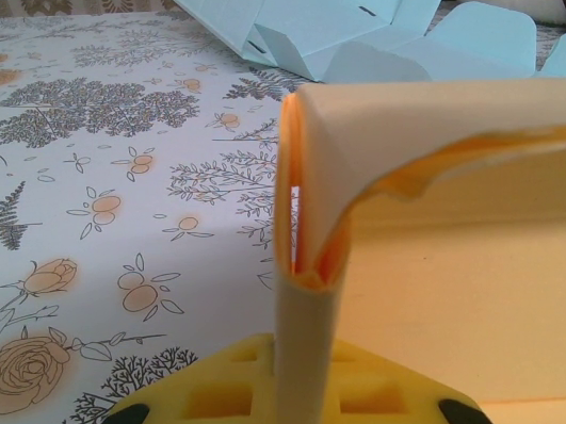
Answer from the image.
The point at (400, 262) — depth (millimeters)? 89 mm
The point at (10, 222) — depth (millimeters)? 187 mm
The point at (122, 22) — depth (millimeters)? 387 mm
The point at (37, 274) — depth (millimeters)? 165 mm
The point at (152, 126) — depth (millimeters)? 250 mm
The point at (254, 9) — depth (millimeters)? 265 mm
